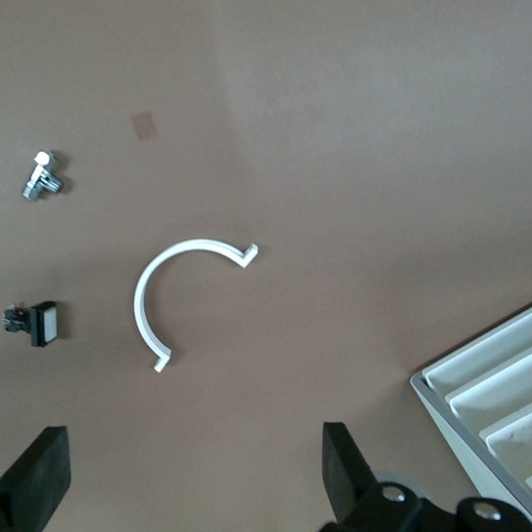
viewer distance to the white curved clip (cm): 51.2
